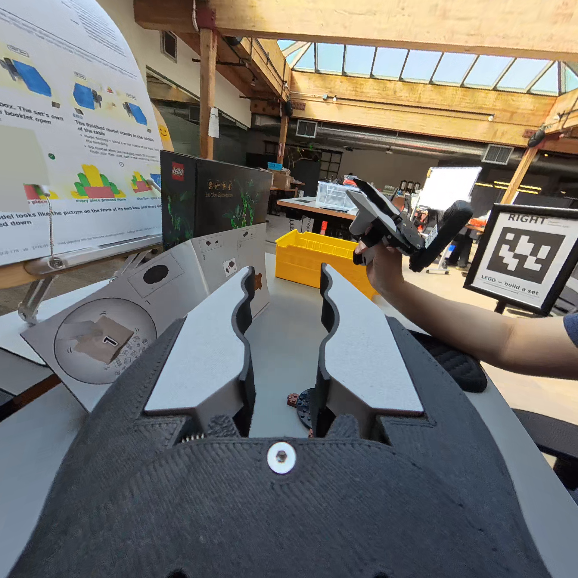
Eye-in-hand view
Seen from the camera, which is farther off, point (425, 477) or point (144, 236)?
Point (144, 236)

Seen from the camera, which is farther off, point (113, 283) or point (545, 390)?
Point (545, 390)

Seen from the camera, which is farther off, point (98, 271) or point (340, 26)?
Point (340, 26)

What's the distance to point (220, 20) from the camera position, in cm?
350 centimetres

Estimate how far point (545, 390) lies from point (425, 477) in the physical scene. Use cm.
240 centimetres

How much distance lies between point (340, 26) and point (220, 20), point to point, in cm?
174 centimetres

